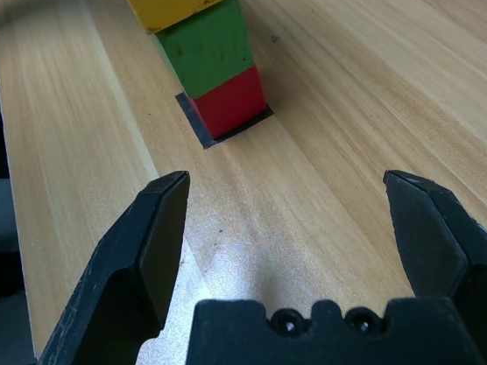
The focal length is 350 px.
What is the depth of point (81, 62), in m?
0.276
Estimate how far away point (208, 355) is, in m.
0.055
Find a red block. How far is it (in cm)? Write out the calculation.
Pixel: (230, 103)
Opposite edges: (202, 120), (262, 87)
Span in pixels = sqrt((262 - 202)^2 + (120 - 87)^2) = 68 px
True span: about 4.0 cm
Distance from the camera = focal length * true span / span in pixels = 350 * 4.0 / 68 = 20.6 cm
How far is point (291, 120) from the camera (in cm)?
21.0
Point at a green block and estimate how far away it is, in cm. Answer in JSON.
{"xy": [208, 44], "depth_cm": 15.8}
